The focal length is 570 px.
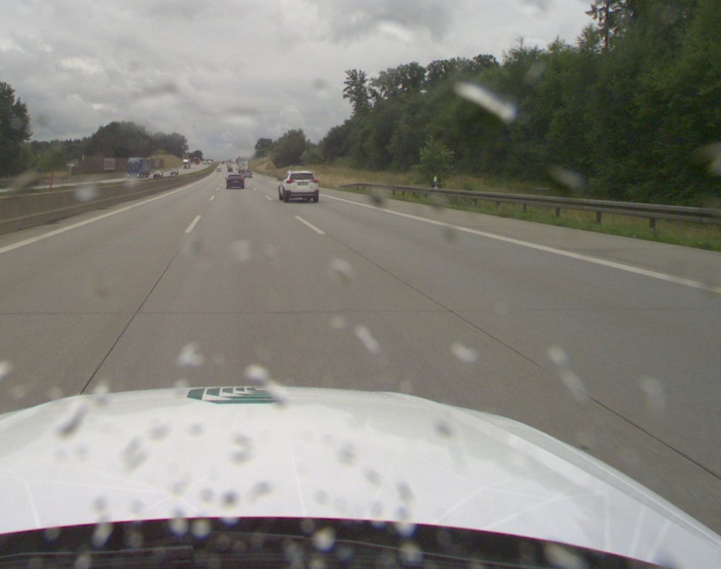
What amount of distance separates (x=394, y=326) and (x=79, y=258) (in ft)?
21.3

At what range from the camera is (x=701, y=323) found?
6.71 m

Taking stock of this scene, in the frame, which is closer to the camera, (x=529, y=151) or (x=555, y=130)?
(x=555, y=130)

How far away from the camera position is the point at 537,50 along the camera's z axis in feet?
231

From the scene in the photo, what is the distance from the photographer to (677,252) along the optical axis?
39.8 ft

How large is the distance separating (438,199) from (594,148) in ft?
92.4

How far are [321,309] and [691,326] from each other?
356cm

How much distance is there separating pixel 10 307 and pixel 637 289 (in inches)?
308

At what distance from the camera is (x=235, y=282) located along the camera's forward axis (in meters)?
7.92

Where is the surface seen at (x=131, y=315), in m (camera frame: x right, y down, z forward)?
(-2.46, 0.37, 5.91)

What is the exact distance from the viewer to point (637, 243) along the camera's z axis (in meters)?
13.4

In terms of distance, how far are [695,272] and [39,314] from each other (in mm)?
9238

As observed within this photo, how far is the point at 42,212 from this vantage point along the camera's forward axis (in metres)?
16.4

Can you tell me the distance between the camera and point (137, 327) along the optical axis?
5500mm

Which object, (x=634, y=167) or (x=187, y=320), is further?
(x=634, y=167)

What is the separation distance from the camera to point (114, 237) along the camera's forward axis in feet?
42.4

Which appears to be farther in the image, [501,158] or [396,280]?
[501,158]

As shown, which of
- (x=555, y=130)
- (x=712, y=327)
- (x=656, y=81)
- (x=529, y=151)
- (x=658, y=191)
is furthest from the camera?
(x=529, y=151)

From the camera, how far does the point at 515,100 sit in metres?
57.3

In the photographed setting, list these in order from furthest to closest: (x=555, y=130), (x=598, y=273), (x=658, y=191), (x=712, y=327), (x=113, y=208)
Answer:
(x=555, y=130) → (x=658, y=191) → (x=113, y=208) → (x=598, y=273) → (x=712, y=327)

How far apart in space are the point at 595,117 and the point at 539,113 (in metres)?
6.54

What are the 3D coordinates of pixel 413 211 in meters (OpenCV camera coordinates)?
(1.79, -2.74, 22.37)

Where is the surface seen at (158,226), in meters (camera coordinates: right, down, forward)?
(-5.84, -1.55, 15.71)
